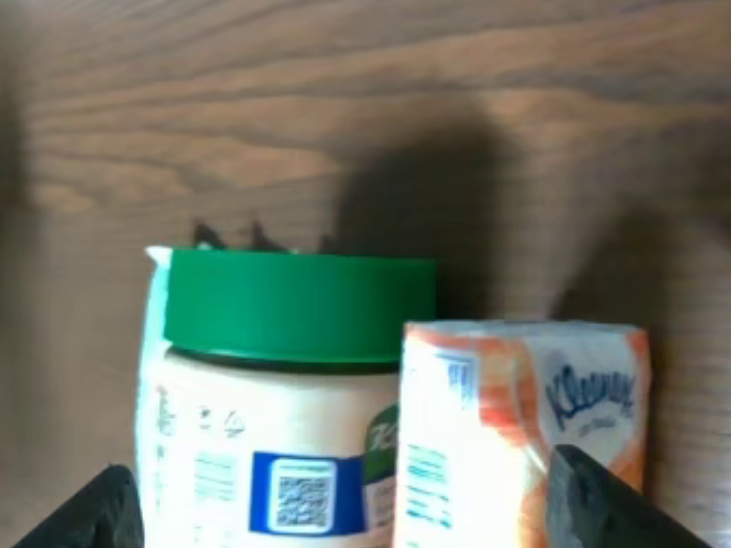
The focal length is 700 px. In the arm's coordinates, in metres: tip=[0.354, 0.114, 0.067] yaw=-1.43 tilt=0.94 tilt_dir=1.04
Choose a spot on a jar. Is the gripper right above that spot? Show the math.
Jar: at (268, 486)
Going straight down, the gripper lands at: (409, 497)
Gap right in the picture ≈ -0.043 m
Gap up in the picture ≈ -0.006 m
Picture right, in the arm's axes = (cos(yaw), sin(yaw)) = (cos(-1.43), sin(-1.43)) = (0.140, -0.990)
Picture up, in the arm's axes = (-sin(yaw), cos(yaw)) = (0.990, 0.140)
Move = gap right * picture right + gap up * picture up = -0.043 * (0.140, -0.990) + (-0.006) * (0.990, 0.140) = (-0.012, 0.042) m
New position = tip + move = (0.354, 0.114) + (-0.012, 0.042) = (0.342, 0.156) m
Length of the move = sqrt((-0.012)^2 + 0.042^2) = 0.044 m
Lined up (within 0.02 m)? 0.044 >= 0.02, so no
